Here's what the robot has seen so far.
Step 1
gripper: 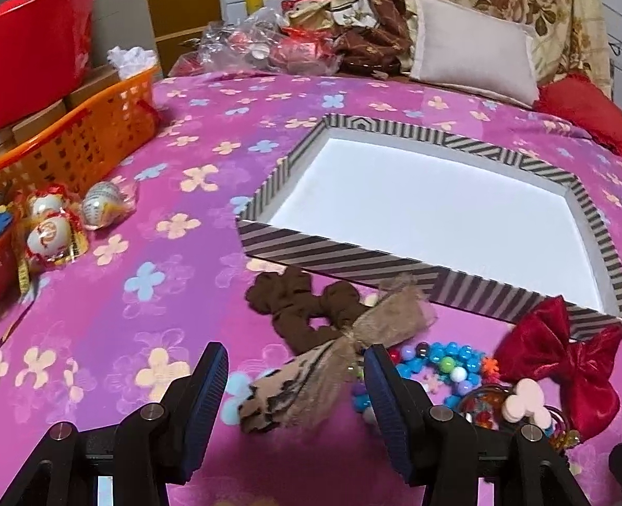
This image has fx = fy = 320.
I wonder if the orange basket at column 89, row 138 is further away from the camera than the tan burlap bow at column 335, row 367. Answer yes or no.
Yes
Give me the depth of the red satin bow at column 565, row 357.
About 0.150m from the camera.
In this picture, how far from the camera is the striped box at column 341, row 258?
Roughly 0.213m.
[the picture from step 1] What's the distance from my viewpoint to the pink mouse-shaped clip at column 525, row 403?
Roughly 0.139m from the viewpoint.
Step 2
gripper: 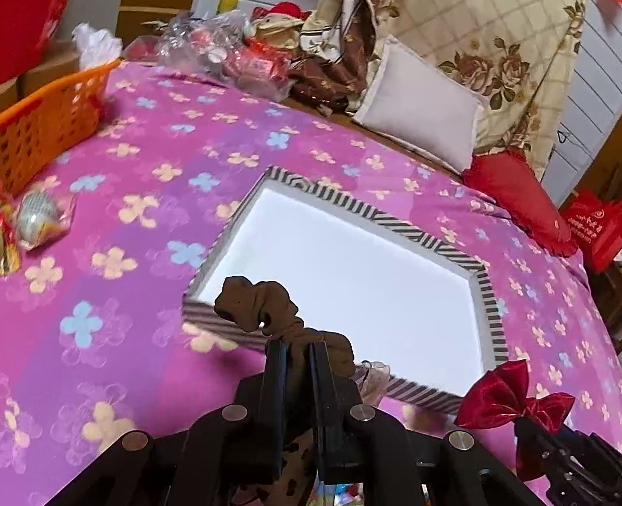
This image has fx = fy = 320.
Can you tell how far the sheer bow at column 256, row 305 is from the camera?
0.151m or so.
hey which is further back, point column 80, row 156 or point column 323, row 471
Point column 80, row 156 is farther.
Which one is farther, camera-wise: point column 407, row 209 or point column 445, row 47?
I think point column 445, row 47.
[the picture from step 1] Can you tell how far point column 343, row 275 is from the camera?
0.225m or so.
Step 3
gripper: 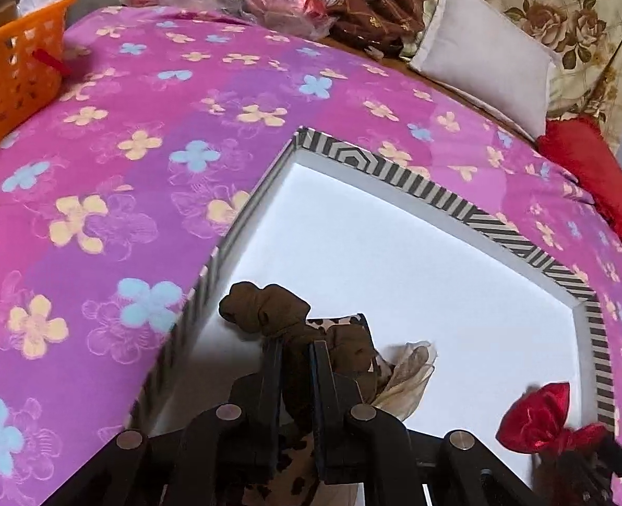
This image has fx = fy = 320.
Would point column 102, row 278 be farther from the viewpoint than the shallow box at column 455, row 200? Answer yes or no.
No
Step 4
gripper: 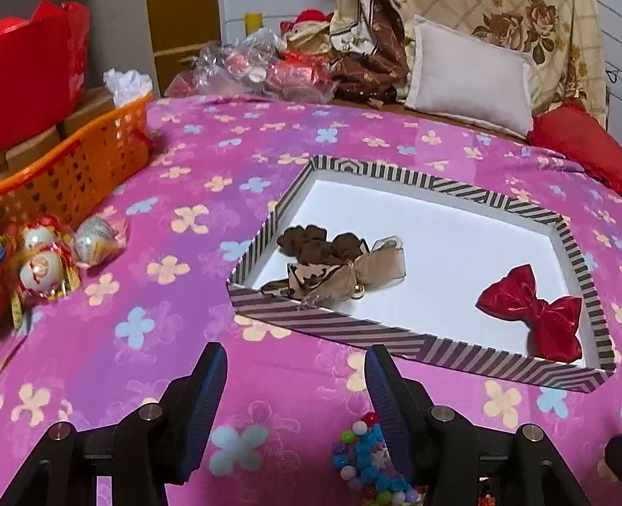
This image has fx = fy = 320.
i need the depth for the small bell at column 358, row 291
0.259m, roughly.
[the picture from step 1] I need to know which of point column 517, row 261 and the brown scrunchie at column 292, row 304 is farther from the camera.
I think point column 517, row 261.
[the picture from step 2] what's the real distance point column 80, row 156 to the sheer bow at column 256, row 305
Roughly 0.377m.
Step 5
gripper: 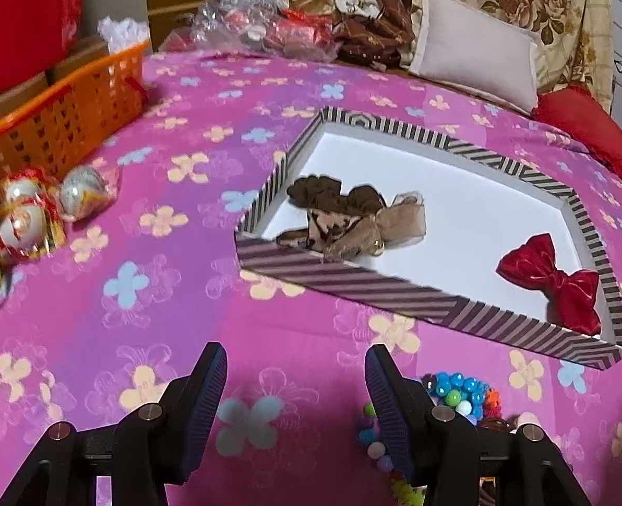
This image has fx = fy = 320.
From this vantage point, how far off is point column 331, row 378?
The camera is 0.175m from point column 331, row 378.
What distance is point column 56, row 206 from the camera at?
Roughly 0.228m from the viewpoint.
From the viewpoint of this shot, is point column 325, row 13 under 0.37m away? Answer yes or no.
No
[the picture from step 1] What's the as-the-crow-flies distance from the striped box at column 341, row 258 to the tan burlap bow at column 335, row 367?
About 0.081m.
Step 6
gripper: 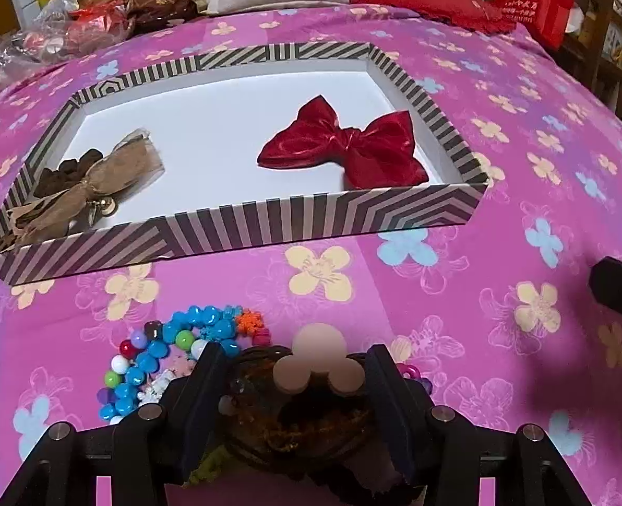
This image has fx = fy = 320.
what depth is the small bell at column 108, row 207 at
About 0.184m from the camera.
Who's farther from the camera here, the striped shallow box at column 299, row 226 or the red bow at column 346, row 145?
The red bow, I'd say.
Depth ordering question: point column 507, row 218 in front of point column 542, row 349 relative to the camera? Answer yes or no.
No
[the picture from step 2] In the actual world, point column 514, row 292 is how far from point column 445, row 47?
It's about 0.856m.
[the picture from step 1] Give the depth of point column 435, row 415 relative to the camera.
Around 0.072m.
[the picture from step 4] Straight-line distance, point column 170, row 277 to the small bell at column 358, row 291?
It's about 0.171m.
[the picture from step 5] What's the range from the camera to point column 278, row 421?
Its depth is about 0.155m.
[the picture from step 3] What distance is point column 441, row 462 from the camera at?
Somewhere near 0.060m.
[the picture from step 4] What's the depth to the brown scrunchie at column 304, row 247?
The brown scrunchie at column 304, row 247 sits about 0.273m away.
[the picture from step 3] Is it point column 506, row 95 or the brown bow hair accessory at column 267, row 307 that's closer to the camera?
The brown bow hair accessory at column 267, row 307 is nearer the lens.
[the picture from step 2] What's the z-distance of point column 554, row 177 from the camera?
1.126m, roughly.
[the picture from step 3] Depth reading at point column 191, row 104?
Roughly 0.273m from the viewpoint.
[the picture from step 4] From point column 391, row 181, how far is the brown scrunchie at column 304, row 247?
approx 0.165m
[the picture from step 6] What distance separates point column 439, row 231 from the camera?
Maybe 0.187m.
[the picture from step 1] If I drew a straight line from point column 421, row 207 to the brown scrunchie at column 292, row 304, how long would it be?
About 0.164m.
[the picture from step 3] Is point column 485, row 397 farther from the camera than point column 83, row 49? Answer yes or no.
No
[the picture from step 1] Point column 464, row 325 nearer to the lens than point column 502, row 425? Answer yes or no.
No
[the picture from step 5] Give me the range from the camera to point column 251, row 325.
Its depth is about 0.195m.
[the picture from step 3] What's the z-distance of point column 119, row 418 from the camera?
Roughly 0.119m from the viewpoint.
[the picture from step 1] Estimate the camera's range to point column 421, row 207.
I'd say 0.288m.
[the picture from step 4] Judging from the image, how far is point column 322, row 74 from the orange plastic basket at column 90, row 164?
That's roughly 0.683m.
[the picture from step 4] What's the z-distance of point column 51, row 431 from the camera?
It's roughly 0.055m from the lens.
